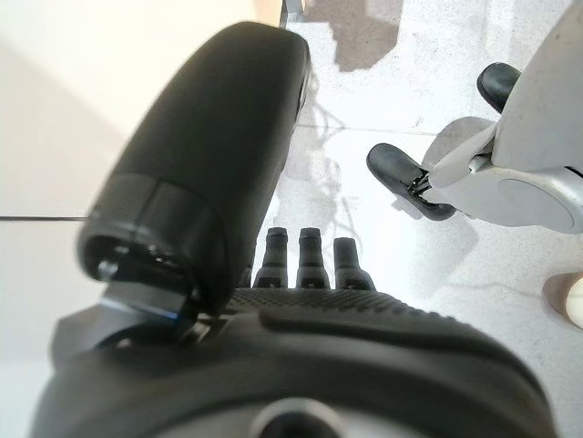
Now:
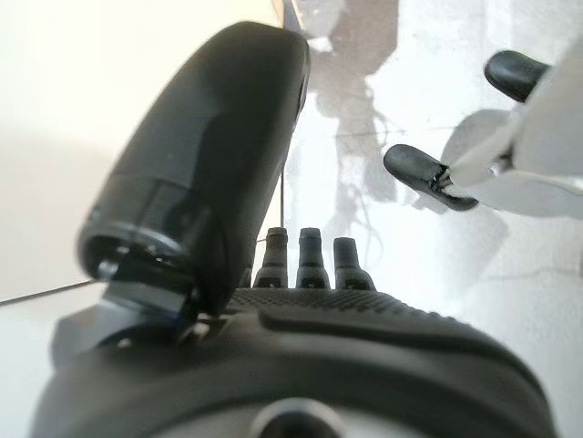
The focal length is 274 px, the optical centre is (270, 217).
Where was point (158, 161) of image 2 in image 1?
on the gripper
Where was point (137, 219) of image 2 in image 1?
on the gripper
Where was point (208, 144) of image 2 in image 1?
on the gripper
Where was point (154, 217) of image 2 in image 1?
on the gripper
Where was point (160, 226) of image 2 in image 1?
on the gripper
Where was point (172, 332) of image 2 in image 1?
on the gripper
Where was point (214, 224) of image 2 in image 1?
on the gripper
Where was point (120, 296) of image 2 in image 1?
on the gripper
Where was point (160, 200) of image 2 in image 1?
on the gripper
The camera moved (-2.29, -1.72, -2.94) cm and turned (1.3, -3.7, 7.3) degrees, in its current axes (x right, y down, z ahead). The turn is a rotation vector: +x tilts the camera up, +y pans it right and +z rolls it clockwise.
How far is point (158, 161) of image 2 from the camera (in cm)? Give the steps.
In image 1: it moves with the camera, so can't triangulate
Estimated depth ≈ 5.3 cm
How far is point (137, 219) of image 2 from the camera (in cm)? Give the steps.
In image 1: it moves with the camera, so can't triangulate
Estimated depth ≈ 4.8 cm
